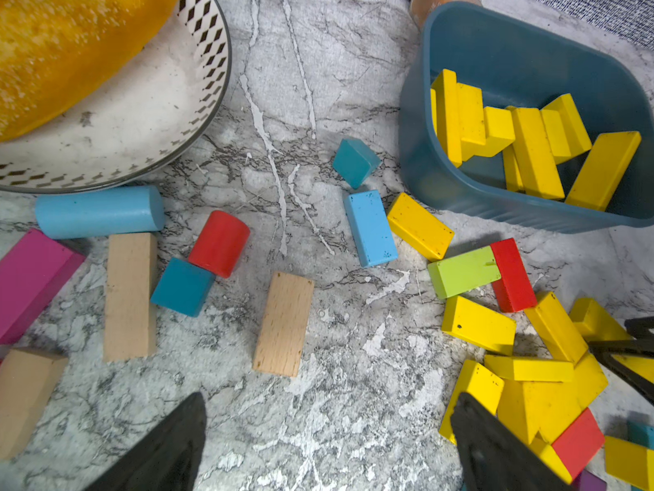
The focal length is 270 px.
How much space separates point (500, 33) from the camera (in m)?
0.251

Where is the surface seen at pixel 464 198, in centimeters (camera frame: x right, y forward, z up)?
(10.6, 21.2, 3.4)

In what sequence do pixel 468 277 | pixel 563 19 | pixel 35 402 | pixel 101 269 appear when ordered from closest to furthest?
pixel 35 402 < pixel 101 269 < pixel 468 277 < pixel 563 19

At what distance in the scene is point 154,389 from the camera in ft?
0.571

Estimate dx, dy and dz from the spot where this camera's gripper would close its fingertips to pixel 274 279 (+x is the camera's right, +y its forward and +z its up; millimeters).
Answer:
(-34, 84, 31)

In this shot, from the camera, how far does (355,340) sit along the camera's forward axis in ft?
0.694

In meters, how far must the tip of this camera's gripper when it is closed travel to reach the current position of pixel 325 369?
0.112

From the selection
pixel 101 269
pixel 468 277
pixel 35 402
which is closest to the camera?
pixel 35 402

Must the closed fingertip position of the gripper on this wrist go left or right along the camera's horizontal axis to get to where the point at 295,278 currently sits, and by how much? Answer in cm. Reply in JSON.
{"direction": "left", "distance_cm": 2.0}

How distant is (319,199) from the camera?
0.230m

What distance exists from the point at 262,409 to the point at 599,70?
415 mm

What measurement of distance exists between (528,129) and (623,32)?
32.6 centimetres

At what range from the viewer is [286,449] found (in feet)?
0.605

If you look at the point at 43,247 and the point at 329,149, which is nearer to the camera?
the point at 43,247

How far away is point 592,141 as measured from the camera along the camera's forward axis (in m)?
0.293

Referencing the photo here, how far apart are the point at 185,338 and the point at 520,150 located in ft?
1.059

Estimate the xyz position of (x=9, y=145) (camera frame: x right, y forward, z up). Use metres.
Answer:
(-0.201, 0.173, 0.059)

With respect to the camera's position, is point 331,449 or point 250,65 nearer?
point 331,449

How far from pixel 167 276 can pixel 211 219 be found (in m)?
0.045

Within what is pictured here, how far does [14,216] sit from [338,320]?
0.227 m

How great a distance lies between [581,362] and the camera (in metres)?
0.241

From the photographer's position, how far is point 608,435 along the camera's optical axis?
9.64 inches

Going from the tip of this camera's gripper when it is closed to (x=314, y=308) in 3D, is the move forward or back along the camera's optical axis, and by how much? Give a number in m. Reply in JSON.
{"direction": "forward", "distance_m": 0.115}

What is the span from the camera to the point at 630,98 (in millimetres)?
262

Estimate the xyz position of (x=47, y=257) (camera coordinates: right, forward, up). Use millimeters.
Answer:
(-169, 164, -7)

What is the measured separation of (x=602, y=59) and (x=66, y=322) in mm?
483

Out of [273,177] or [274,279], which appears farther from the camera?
[273,177]
